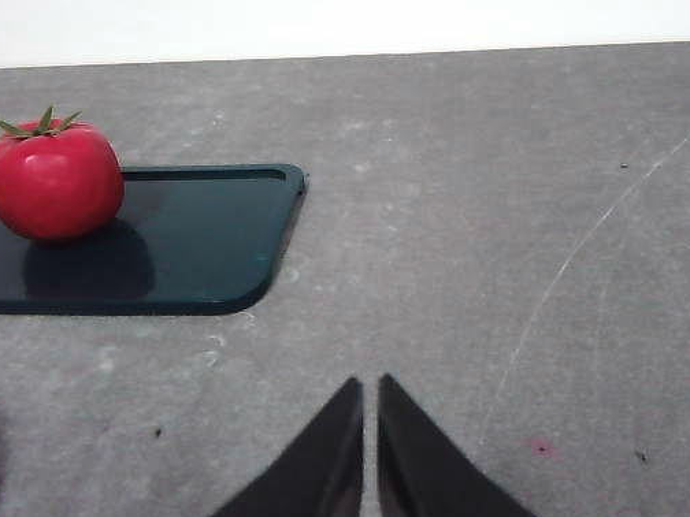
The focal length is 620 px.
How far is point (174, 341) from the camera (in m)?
0.312
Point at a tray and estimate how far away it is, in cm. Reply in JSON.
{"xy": [196, 240], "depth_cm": 38.3}
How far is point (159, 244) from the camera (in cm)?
38.1
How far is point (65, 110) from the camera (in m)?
0.600
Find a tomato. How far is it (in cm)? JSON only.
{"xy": [49, 175], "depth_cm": 35.0}
